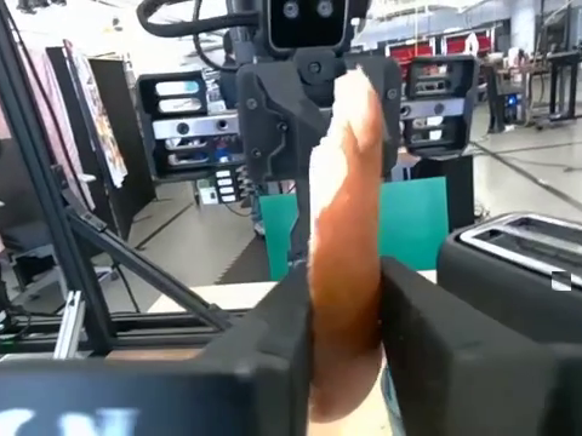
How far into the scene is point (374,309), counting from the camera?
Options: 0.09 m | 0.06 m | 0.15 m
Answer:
0.09 m
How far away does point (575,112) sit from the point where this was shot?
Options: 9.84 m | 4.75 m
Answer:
4.75 m
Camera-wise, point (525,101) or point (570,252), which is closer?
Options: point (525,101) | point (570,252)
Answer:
point (570,252)
